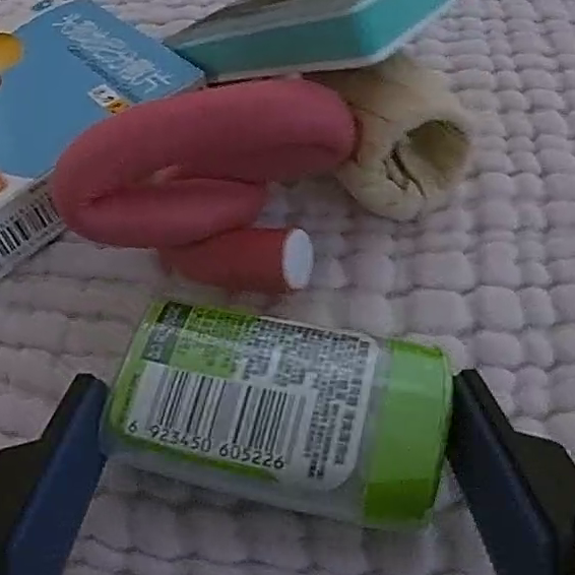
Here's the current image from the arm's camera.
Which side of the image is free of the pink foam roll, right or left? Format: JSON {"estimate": "right"}
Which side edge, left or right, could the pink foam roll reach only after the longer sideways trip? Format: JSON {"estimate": "right"}
